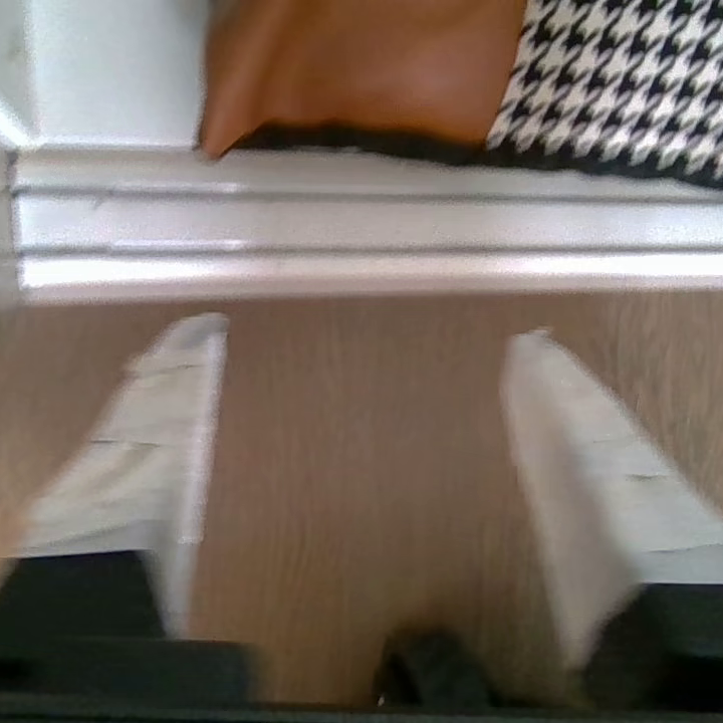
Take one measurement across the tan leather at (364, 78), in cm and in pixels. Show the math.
Physical span ~ 18.5 cm
Opposite edges: (207, 78), (507, 78)
Span in the image = 507 - 207 = 300 px
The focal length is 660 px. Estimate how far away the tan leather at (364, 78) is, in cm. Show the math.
Distance from the camera = focal length * physical span / span in the image = 660 * 18.5 / 300 = 40.7 cm
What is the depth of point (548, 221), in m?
0.55
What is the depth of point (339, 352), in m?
0.59
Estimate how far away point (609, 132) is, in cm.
43.1
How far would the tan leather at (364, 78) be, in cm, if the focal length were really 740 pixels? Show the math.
Distance from the camera = focal length * physical span / span in the image = 740 * 18.5 / 300 = 45.6 cm
